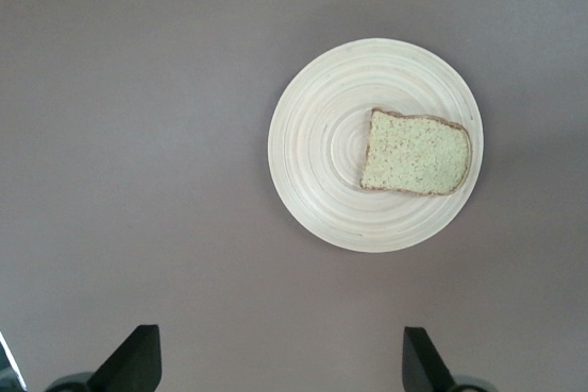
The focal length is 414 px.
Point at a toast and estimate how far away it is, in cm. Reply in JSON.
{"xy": [416, 154], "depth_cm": 58.3}
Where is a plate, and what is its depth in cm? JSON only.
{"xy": [315, 149], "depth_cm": 61.8}
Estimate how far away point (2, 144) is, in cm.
68.2
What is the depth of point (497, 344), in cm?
66.8
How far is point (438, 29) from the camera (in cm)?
58.4
